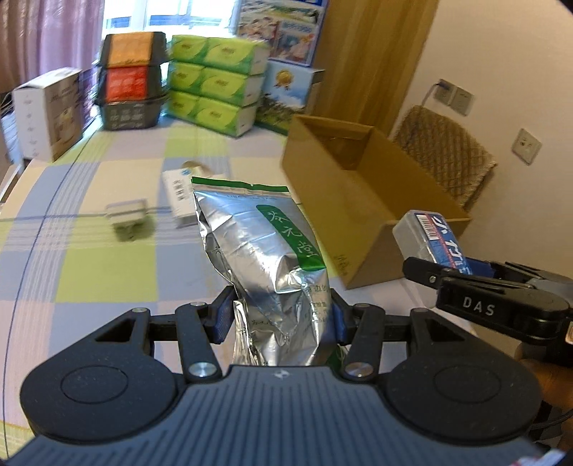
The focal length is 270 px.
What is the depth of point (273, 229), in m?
0.145
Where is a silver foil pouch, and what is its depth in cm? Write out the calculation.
Location: (265, 251)
Endpoints: (230, 283), (318, 248)
Size in pixels = sqrt((318 - 230)**2 + (283 - 248)**2) = 95 px
Physical size ~ 5.0 cm
Distance = focal length * physical size / size in pixels = 270 * 5.0 / 95 = 14.2 cm
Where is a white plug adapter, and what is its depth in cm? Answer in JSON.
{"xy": [126, 212], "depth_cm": 32.4}
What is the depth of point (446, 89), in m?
0.756
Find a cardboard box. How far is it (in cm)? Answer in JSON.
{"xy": [343, 186], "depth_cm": 35.9}
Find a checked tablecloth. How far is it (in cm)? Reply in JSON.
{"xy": [90, 251], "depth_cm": 31.3}
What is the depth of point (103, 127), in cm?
55.3
